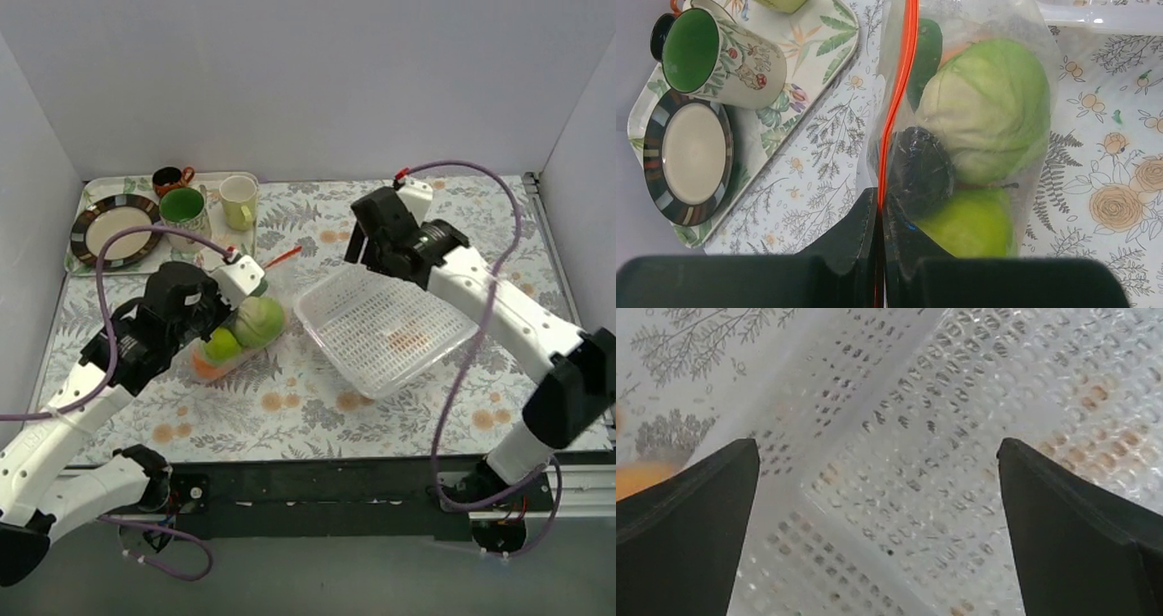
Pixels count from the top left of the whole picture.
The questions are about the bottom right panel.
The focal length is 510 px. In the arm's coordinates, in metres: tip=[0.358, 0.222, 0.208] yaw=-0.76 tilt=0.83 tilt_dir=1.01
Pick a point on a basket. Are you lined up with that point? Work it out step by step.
Basket: pixel (1089, 330)
Spot straight below the gripper: (941, 398)
Gap right in the image: about 0.092 m
Gap up in the image: about 0.044 m
Image right, in the arm's axes = (cos(yaw), sin(yaw)) = (cos(-0.76), sin(-0.76)) = (0.725, -0.689)
Image up, in the arm's axes = (-sin(yaw), cos(yaw)) = (0.689, 0.725)
Move = gap right * image right + gap up * image up = 0.092 * (0.725, -0.689) + 0.044 * (0.689, 0.725) = (0.097, -0.031) m
Goal = tip + move = (0.358, 0.222) + (0.097, -0.031) = (0.455, 0.191) m
Distance to move = sqrt(0.097^2 + (-0.031)^2) = 0.102 m
Lined up (within 0.02 m)? 0.102 >= 0.02, so no
